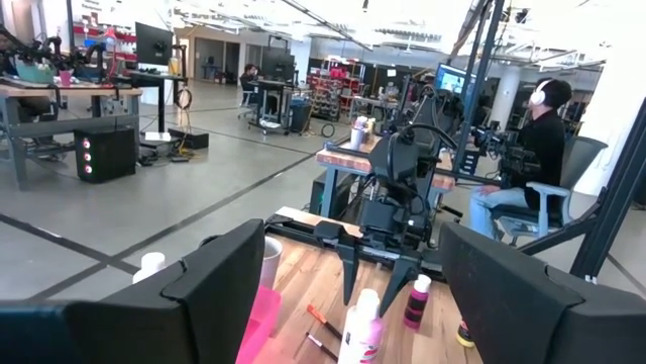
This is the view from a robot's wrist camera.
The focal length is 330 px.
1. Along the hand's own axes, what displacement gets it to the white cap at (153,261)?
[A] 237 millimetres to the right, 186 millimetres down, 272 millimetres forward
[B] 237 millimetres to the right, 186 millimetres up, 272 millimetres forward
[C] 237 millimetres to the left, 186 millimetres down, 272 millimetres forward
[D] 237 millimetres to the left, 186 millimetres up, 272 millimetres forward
C
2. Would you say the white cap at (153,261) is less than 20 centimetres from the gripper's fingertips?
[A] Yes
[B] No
B
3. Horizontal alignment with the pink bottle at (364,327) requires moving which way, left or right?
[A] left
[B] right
B
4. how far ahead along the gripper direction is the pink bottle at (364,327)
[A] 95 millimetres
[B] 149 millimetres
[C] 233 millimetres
C
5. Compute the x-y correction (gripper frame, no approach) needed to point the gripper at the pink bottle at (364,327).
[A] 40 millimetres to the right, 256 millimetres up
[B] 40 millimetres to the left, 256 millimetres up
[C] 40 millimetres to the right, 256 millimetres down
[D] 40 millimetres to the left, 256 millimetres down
C
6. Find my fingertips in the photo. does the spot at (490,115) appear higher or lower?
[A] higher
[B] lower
A
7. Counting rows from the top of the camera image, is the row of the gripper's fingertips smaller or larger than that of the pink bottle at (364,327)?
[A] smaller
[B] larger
A
